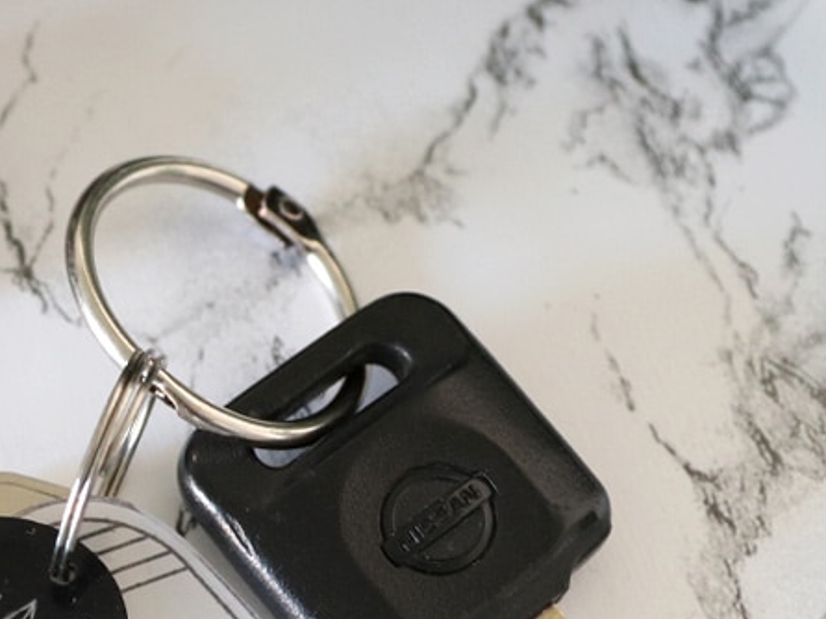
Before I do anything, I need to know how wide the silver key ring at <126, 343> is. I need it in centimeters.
Close to 3.1 centimetres.
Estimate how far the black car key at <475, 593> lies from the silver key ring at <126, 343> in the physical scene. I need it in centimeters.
My estimate is 3.8 centimetres.
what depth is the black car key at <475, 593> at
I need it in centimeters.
Its depth is about 23.9 centimetres.
